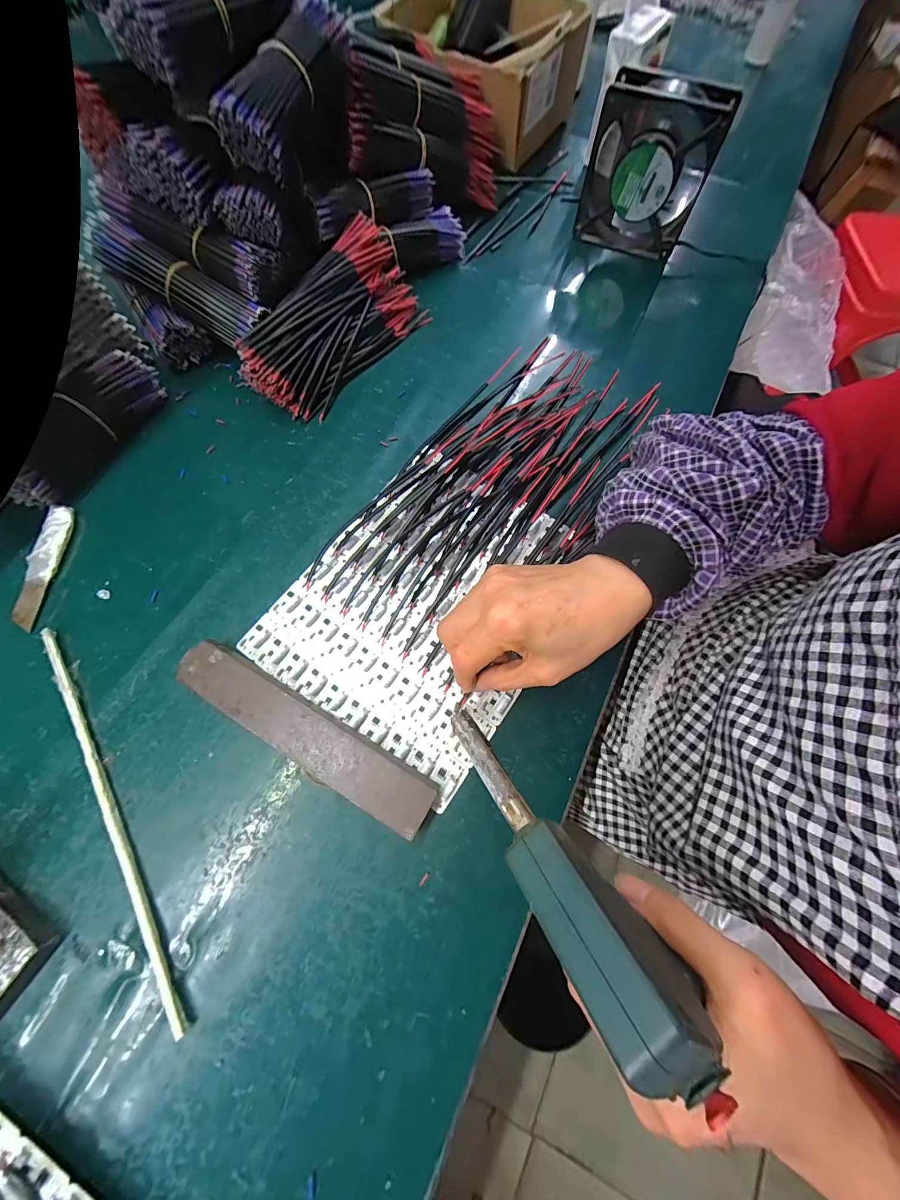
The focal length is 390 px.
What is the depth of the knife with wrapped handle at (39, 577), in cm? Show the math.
Edge pixels: (67, 506), (16, 625)
True size ≈ 10.6 cm
Size in pixels = √((67 - 16)² + (625 - 506)²) = 129 px
Distance = focal length × true size / size in pixels = 390 × 10.6 / 129 = 32.0 cm
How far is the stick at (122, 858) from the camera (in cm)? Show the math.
Edge pixels: (49, 630), (184, 1037)
True size ≈ 28.5 cm
Size in pixels = √((184 - 49)² + (1037 - 630)²) = 429 px
Distance = focal length × true size / size in pixels = 390 × 28.5 / 429 = 25.9 cm
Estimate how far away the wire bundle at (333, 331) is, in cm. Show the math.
Edge pixels: (391, 237), (250, 388)
True size ≈ 20.9 cm
Size in pixels = √((391 - 250)² + (388 - 237)²) = 207 px
Distance = focal length × true size / size in pixels = 390 × 20.9 / 207 = 39.4 cm
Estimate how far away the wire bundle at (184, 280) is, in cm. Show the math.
Edge pixels: (86, 230), (250, 332)
True size ≈ 18.1 cm
Size in pixels = √((250 - 86)² + (332 - 230)²) = 193 px
Distance = focal length × true size / size in pixels = 390 × 18.1 / 193 = 36.6 cm
